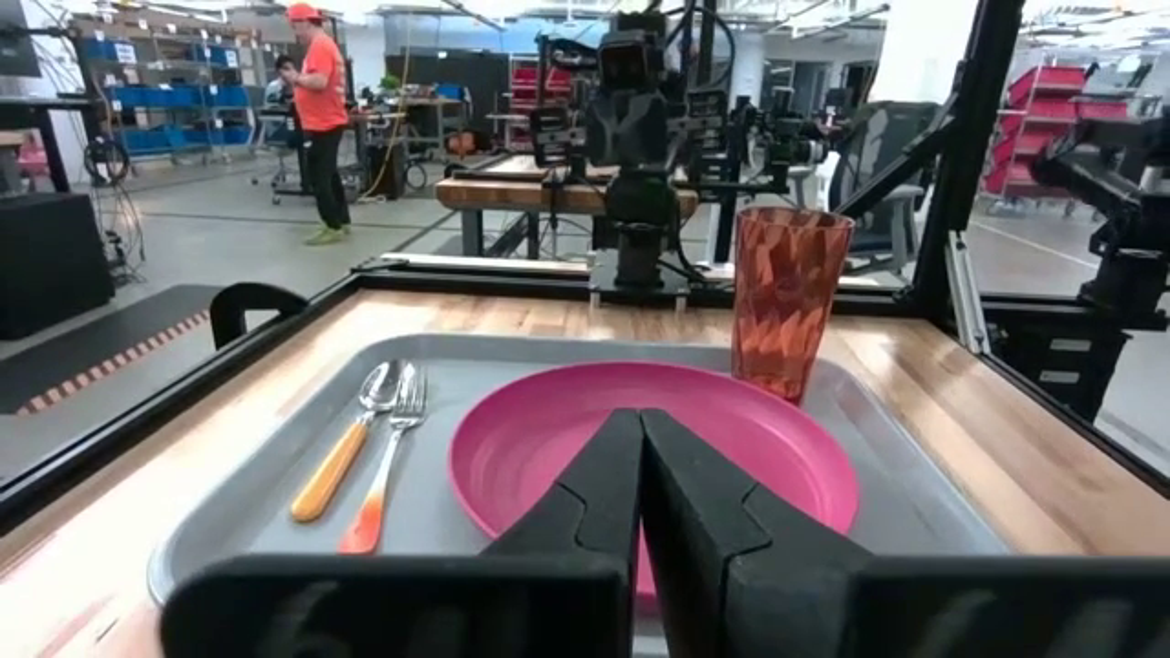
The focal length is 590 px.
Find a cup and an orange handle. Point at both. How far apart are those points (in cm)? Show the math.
Cup: pixel (794, 240), depth ≈ 44.4 cm
Orange handle: pixel (315, 496), depth ≈ 36.6 cm
Gap across the image ≈ 36.7 cm
Depth gap = 44.4 - 36.6 = 7.8 cm
Straight-line distance = √(gap across the image² + depth gap²) = √(36.7² + 7.8²) = 37.5 cm
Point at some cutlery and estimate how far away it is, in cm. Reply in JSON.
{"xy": [379, 386], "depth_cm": 48.8}
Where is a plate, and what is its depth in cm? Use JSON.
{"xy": [525, 430], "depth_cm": 43.0}
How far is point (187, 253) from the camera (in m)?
3.745
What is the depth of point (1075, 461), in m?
0.441
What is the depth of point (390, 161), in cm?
527.1
